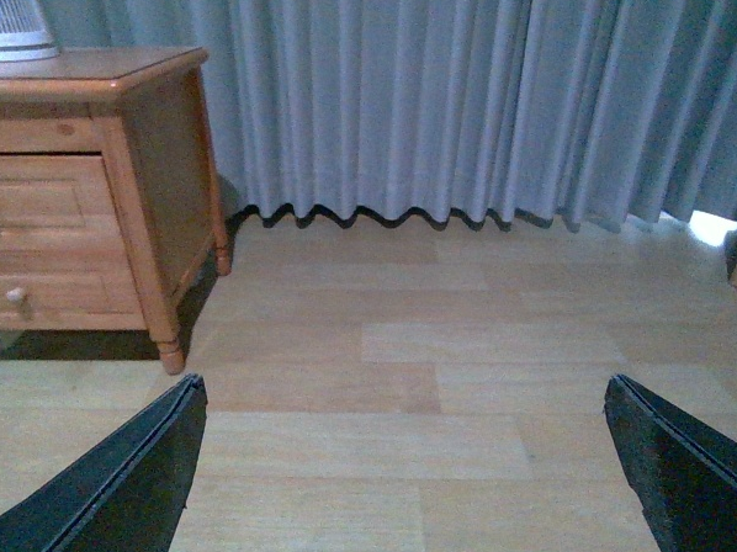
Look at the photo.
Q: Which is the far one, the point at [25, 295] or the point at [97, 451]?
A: Between the point at [25, 295] and the point at [97, 451], the greater distance from the camera belongs to the point at [25, 295].
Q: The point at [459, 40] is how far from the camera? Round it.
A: The distance from the camera to the point at [459, 40] comes out to 110 cm.
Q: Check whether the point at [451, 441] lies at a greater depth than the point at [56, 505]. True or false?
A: true
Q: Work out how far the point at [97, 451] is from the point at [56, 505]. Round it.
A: Between the point at [97, 451] and the point at [56, 505], the distance is 1 cm.
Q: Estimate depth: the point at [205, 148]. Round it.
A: The distance between the lens and the point at [205, 148] is 103 cm.
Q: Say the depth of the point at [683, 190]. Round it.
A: Relative to the camera, the point at [683, 190] sits at a depth of 127 cm.
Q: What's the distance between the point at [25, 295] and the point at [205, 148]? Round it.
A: The point at [25, 295] and the point at [205, 148] sit about 45 cm from each other.
